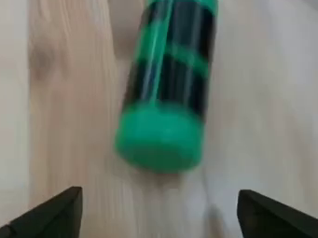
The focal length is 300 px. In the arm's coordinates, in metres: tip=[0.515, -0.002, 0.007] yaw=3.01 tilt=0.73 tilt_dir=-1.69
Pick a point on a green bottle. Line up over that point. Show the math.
Green bottle: pixel (169, 76)
Where the gripper would land: (159, 208)
Offset right in the picture: about 0.003 m
Offset up in the picture: about 0.044 m
Picture right, in the arm's axes = (cos(yaw), sin(yaw)) = (cos(3.01), sin(3.01)) = (-0.991, 0.131)
Picture up, in the arm's axes = (-sin(yaw), cos(yaw)) = (-0.131, -0.991)
Move = offset right * picture right + offset up * picture up = 0.003 * (-0.991, 0.131) + 0.044 * (-0.131, -0.991) = (-0.009, -0.043) m
New position = tip + move = (0.515, -0.002) + (-0.009, -0.043) = (0.506, -0.045) m
Length of the move = sqrt((-0.009)^2 + (-0.043)^2) = 0.044 m
Lined up before moving (within 0.02 m)? 0.044 >= 0.02, so no
